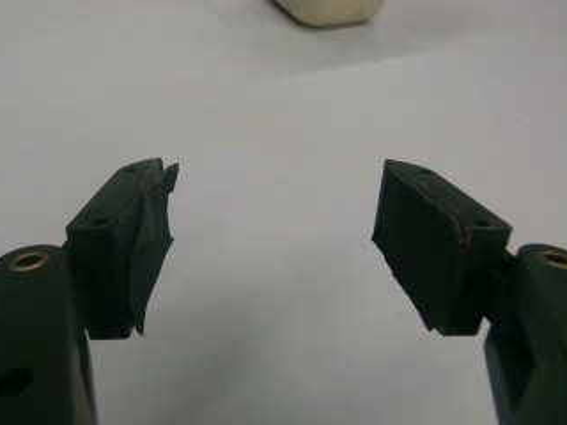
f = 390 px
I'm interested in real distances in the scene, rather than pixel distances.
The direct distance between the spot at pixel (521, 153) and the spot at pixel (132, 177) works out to 22.9 cm.
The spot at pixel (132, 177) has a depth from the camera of 9.4 cm.
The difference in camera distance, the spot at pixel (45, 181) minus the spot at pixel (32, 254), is 8.9 cm.
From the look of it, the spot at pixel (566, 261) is 7.6 cm from the camera.
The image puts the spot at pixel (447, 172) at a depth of 21.4 cm.
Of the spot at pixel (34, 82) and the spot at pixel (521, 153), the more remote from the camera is the spot at pixel (521, 153).
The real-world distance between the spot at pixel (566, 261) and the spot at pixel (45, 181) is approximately 18.2 cm.
